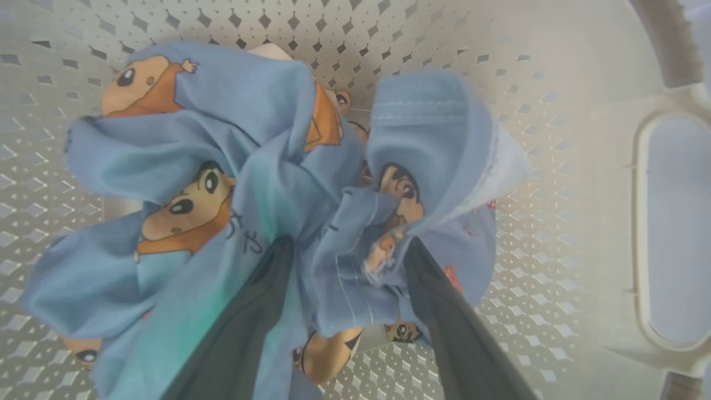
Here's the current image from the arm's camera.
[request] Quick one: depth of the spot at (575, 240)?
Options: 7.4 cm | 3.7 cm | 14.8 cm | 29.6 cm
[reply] 14.8 cm
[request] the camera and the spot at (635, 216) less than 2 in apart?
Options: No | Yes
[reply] No
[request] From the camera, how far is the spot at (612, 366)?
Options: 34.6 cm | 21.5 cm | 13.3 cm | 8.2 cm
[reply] 13.3 cm
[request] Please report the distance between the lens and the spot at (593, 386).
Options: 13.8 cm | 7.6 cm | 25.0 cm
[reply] 13.8 cm
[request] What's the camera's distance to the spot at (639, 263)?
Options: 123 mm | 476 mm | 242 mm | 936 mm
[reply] 123 mm
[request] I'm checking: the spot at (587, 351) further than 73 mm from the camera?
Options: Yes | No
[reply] Yes
